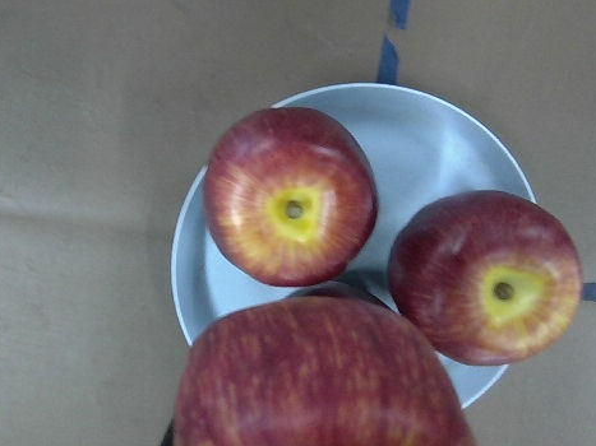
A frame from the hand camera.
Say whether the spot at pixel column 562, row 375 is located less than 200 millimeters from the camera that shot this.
No
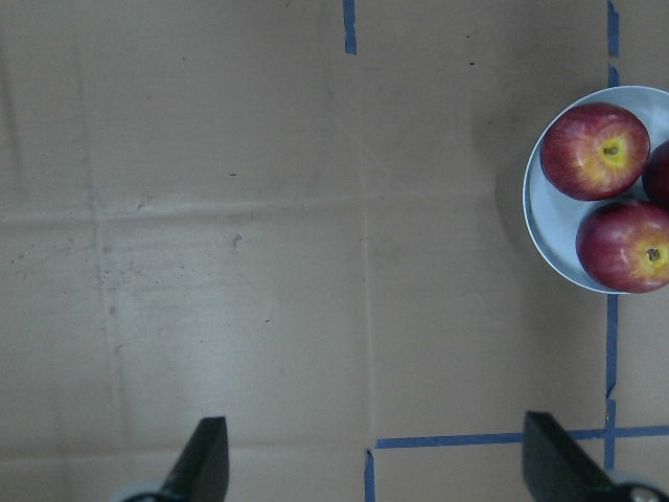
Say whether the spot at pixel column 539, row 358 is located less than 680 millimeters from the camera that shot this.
Yes
